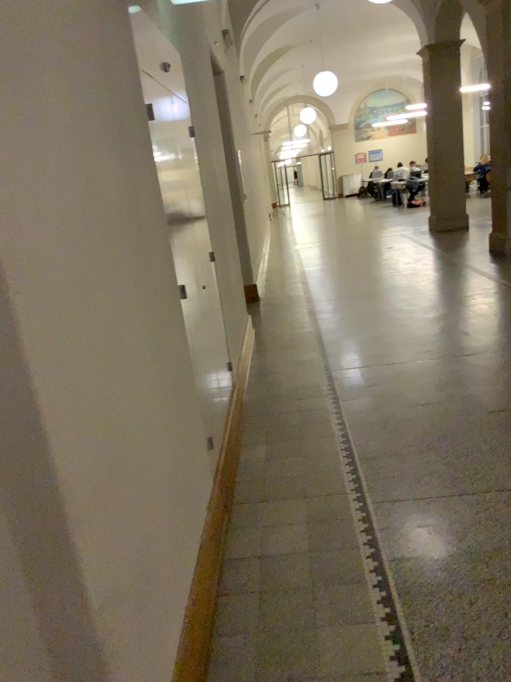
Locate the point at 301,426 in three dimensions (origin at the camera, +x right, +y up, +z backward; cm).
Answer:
(28, -57, -345)

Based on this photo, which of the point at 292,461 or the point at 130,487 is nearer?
the point at 130,487

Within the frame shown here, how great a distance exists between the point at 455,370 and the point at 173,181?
2.41 metres

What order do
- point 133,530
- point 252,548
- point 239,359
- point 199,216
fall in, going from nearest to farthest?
point 133,530, point 252,548, point 199,216, point 239,359

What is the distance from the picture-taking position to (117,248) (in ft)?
5.15

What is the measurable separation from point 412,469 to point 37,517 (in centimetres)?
214

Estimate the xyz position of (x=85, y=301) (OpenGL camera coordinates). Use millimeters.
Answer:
(-378, 73, -1261)

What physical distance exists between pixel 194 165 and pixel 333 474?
173 centimetres

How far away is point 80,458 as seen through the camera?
114cm

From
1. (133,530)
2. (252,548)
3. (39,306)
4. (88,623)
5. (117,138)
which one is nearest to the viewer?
(39,306)

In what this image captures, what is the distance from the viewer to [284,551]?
7.61 feet

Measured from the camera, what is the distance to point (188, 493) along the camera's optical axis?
208 centimetres

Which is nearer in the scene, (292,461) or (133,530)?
(133,530)

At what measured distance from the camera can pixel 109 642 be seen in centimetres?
123

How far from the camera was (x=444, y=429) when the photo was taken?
316 cm

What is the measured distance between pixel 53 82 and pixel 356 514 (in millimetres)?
2065

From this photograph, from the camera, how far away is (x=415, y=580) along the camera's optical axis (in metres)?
2.06

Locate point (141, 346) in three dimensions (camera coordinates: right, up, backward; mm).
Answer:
(-342, -39, -1706)

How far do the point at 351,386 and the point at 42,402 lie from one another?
309 cm

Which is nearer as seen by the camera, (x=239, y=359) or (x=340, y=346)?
(x=239, y=359)

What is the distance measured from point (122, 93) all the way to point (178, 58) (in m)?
1.45

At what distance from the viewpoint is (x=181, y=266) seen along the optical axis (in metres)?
2.54

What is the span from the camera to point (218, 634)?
1.94m
